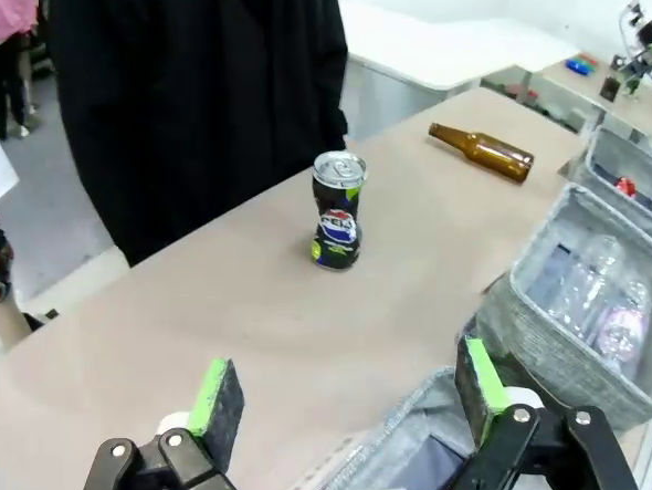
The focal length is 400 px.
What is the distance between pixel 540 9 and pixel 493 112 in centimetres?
294.6

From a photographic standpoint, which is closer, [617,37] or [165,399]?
[165,399]

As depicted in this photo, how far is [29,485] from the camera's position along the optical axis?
0.252 m

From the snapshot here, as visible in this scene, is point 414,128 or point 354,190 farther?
point 414,128

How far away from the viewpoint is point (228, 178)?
0.581 meters

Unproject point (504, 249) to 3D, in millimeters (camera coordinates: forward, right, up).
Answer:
(519, 247, -5)

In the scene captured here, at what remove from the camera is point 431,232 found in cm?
53.0

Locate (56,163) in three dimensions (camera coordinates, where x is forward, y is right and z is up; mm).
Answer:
(2052, -1658, 511)

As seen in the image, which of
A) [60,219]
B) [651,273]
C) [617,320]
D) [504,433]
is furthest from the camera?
[60,219]

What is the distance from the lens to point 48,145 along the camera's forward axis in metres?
2.198

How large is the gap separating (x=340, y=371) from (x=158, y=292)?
22.3cm

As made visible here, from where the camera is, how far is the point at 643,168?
0.659 meters

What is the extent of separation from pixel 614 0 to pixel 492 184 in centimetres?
320.5

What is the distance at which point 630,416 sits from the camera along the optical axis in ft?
0.888

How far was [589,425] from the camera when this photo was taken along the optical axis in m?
0.083

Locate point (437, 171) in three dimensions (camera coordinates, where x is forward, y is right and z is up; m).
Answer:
(0.636, 0.182, 0.120)

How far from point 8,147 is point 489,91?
9.633 feet

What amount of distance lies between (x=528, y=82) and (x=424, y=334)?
275.3cm

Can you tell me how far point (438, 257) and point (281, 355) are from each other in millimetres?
238

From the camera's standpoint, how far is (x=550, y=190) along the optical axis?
63.0 centimetres

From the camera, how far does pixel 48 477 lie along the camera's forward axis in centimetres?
26.4

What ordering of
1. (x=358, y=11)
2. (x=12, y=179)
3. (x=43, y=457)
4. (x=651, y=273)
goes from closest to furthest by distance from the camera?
(x=43, y=457) → (x=651, y=273) → (x=12, y=179) → (x=358, y=11)
